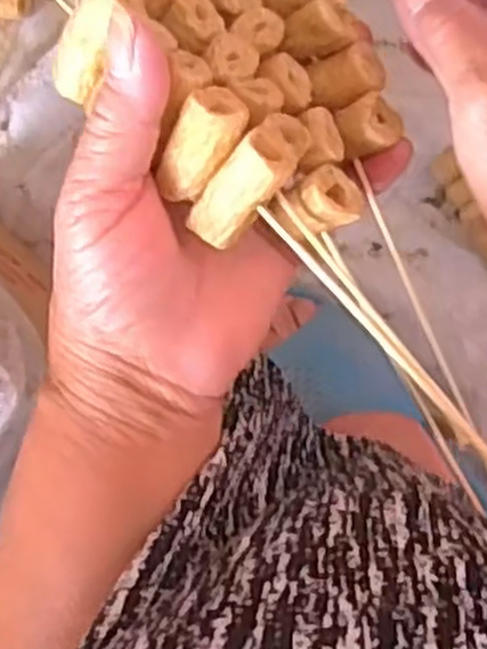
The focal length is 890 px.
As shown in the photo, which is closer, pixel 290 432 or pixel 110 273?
pixel 110 273

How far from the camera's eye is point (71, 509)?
0.276 metres

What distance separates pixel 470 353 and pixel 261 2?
329mm

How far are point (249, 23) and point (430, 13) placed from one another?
0.198 ft

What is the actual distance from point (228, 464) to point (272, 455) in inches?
1.79

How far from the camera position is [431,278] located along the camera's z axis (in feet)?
1.921

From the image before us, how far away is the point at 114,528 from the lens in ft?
0.916

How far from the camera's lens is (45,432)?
28.9 cm

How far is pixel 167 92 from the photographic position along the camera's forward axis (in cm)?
26.8

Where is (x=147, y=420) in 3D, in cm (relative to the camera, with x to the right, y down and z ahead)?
(-3.0, 3.1, 29.0)

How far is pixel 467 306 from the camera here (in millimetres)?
575

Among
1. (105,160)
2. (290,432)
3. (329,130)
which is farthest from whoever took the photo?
(290,432)

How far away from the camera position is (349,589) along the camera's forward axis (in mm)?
204

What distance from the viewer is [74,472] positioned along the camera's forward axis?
28.0 cm

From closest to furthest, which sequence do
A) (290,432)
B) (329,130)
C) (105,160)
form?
(105,160) → (329,130) → (290,432)

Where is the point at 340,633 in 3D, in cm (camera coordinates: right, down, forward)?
(2.0, 6.3, 18.4)

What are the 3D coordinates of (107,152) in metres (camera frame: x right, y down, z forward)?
(-0.040, -0.051, 0.267)

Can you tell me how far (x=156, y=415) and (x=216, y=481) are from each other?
31mm

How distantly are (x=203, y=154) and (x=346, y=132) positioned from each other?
6.1cm

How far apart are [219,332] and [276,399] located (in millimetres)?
79

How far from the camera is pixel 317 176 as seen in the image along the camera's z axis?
0.967ft

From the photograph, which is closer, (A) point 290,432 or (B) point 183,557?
(B) point 183,557
